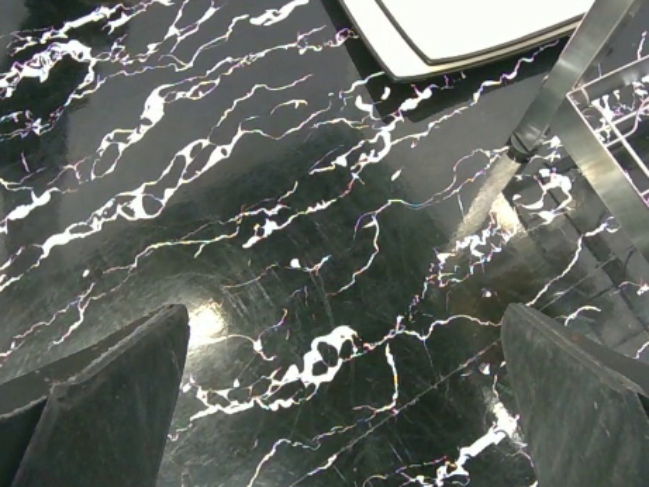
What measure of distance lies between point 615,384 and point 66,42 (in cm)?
45.3

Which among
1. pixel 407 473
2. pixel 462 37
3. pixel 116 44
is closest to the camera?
pixel 407 473

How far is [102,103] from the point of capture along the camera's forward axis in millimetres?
406

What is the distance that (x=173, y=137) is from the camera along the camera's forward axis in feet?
1.300

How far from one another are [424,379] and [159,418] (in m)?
0.234

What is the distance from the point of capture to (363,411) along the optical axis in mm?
328

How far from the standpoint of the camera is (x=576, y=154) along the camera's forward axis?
0.331 meters

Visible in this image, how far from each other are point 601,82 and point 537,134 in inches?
2.06

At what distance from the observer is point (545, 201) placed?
38.1 cm

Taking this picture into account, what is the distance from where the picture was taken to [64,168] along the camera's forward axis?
38.6 centimetres

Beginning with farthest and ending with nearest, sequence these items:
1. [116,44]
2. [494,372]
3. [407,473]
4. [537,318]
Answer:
[116,44] > [494,372] > [407,473] > [537,318]

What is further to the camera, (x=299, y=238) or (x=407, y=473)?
(x=299, y=238)

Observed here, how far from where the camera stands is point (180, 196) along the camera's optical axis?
37.9cm

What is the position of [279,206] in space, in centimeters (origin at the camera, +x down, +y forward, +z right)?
(-2.5, 37.7, -3.0)

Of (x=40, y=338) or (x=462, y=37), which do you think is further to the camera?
(x=462, y=37)

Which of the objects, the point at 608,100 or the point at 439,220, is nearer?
the point at 439,220

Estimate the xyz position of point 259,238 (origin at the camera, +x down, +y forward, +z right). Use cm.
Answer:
(-0.3, 36.8, -4.2)

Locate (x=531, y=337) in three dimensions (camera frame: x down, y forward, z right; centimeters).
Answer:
(2.1, 12.3, 4.7)

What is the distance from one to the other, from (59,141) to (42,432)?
1.177 ft

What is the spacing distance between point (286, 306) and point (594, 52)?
0.232m

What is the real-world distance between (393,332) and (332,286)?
49mm

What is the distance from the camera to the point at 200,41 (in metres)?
0.428

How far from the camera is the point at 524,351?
5.08 inches
